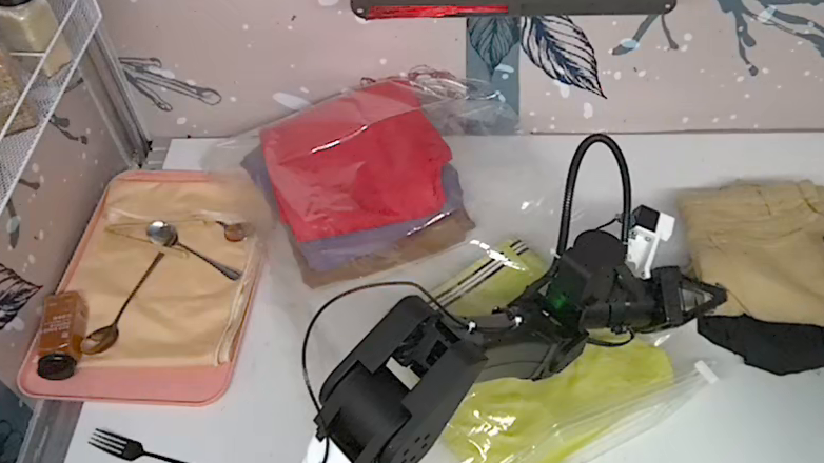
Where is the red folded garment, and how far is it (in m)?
(366, 158), 1.076 m
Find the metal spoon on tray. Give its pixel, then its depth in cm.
(169, 238), 109.6 cm
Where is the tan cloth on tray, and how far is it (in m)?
(171, 264), 1.078 m
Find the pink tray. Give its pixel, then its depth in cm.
(156, 305), 103.2 cm
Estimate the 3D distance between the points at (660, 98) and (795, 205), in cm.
30.8
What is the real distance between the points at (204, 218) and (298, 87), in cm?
25.3
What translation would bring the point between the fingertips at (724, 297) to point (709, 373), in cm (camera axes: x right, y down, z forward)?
-2.1, 8.9, -0.9
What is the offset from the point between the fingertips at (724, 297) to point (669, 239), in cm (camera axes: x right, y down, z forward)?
-6.5, -7.0, 0.3
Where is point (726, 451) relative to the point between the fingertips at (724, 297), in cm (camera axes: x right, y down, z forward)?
-0.3, 18.1, -1.6
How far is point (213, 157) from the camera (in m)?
1.195
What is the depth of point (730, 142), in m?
1.237
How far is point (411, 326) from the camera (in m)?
0.651
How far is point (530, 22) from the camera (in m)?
1.142
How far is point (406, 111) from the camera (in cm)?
112.2
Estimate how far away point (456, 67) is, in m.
1.201
